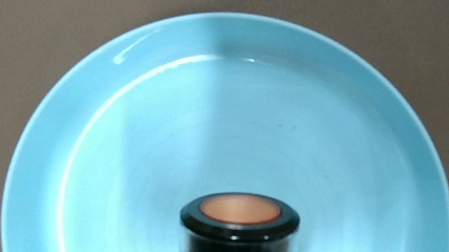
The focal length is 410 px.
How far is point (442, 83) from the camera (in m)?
0.176
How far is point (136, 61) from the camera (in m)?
0.166
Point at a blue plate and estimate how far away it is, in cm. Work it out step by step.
Position in the image: (192, 106)
Edges: (8, 173), (444, 179)
Apparent span = √((444 - 8)² + (179 - 173)²) = 436 px
Real span ≈ 17.8 cm
Depth = focal length × real span / apparent span = 410 × 17.8 / 436 = 16.7 cm
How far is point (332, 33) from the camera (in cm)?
17.4
